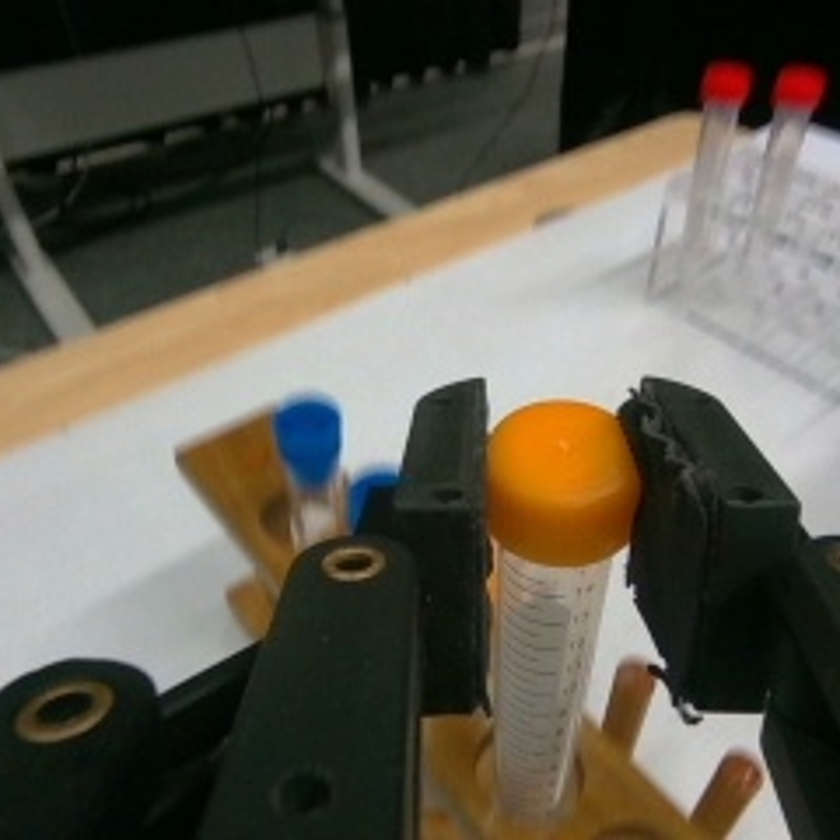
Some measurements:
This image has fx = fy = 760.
**If the orange-capped tube slid into the cap at (306, 418), which way would the cap at (306, 418) get knocked from the camera's view, left or right?
Options: left | right**
left

**If the orange-capped tube were moved slightly leftward in the frame, would it get farther from the cap at (306, 418) in the image?
Options: yes | no**
no

**Which fits the blank to make this false, farther from or closer to: 'the orange-capped tube is ___ the camera than the cap at (306, 418)'?
Options: farther from | closer to**
farther from

